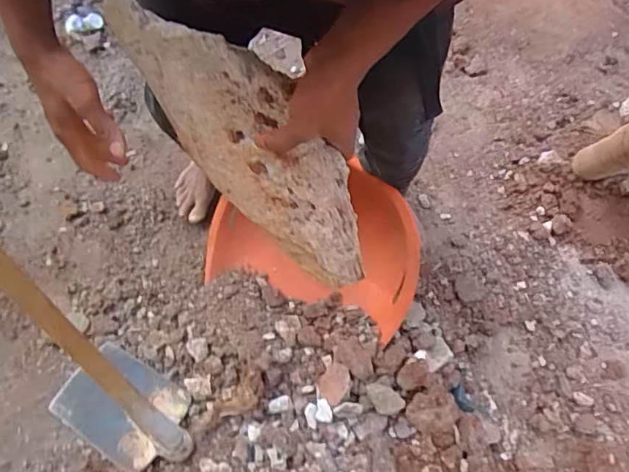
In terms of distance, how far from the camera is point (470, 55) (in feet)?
4.515

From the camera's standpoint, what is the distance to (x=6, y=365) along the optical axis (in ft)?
3.544

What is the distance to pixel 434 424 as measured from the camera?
3.353ft

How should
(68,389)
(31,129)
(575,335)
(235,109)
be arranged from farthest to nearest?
(31,129) > (575,335) > (68,389) > (235,109)

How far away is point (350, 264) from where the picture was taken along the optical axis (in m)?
0.612

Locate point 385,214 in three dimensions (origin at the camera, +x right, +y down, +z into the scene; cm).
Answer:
(14.2, -4.3, 105.5)

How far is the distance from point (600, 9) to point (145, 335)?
142.6 centimetres

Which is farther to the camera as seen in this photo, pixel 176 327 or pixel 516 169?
pixel 516 169

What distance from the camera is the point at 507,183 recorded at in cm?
126.3

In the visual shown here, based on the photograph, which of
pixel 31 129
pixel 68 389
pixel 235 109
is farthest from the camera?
pixel 31 129

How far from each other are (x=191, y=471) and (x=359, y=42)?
83.0cm

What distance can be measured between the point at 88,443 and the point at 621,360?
1.081 metres

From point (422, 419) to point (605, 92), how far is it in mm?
926

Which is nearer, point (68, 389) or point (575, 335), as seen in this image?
point (68, 389)

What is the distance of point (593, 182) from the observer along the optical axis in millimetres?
1180

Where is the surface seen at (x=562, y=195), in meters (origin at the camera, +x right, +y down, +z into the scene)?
(0.566, -0.093, 1.211)

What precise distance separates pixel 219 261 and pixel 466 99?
74.4 centimetres

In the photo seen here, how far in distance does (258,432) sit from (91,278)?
0.506 m

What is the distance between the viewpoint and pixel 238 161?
584 millimetres

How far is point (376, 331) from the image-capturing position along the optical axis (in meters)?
1.109

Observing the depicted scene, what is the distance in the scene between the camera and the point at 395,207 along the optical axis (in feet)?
3.412

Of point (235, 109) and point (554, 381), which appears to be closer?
point (235, 109)

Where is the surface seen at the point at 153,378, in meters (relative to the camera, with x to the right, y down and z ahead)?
(-0.318, 0.282, 1.059)
